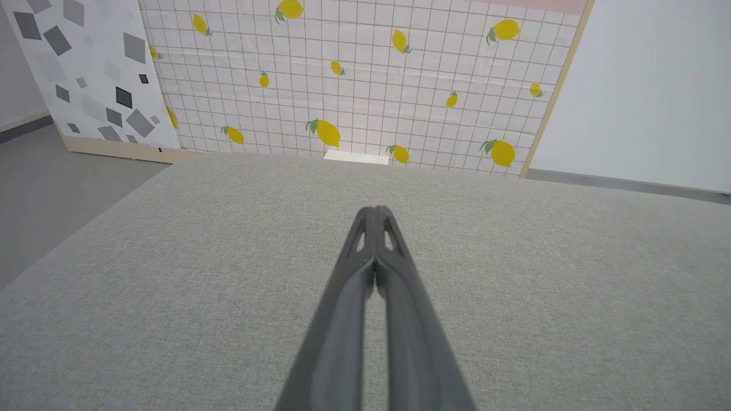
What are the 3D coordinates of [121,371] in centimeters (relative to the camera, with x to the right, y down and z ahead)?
(-16.5, 12.0, 17.8)

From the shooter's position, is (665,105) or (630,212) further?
(665,105)

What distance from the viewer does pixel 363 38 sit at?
79.3 centimetres

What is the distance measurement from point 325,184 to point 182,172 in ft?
0.756

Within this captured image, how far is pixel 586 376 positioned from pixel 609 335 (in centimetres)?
5.0

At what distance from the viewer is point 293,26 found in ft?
2.603

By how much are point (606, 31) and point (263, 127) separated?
1.192 m

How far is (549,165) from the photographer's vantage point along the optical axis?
44.83 inches

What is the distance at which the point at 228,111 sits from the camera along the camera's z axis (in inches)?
37.92

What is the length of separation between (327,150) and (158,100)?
0.625 metres

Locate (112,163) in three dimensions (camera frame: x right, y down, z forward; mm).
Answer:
(-1058, -129, 1135)

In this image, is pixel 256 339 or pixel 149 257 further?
pixel 149 257

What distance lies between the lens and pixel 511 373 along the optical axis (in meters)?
0.190

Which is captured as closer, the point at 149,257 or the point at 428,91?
the point at 149,257

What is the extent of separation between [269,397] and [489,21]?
2.991 ft

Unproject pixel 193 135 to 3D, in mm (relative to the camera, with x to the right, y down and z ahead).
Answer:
(-640, -221, 1034)

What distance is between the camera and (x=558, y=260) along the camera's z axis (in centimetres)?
27.9

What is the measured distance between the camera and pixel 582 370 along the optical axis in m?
0.192

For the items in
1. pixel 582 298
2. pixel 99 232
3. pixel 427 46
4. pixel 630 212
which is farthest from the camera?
pixel 427 46

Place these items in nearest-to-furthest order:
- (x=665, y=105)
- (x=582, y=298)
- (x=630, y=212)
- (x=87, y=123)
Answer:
(x=582, y=298) → (x=630, y=212) → (x=665, y=105) → (x=87, y=123)

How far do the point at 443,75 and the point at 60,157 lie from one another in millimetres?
1622

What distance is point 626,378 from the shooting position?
187mm

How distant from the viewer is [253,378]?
0.181 meters
